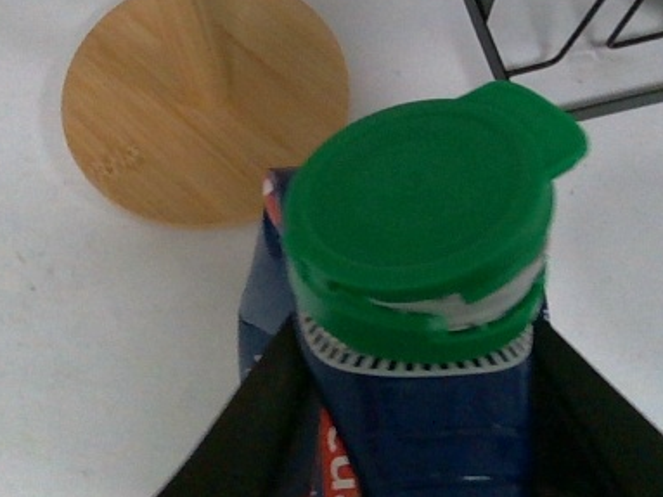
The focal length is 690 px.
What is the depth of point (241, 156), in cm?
29.1
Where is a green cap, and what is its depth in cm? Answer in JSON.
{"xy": [424, 203], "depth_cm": 7.1}
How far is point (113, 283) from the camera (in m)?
0.281
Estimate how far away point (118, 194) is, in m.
0.283
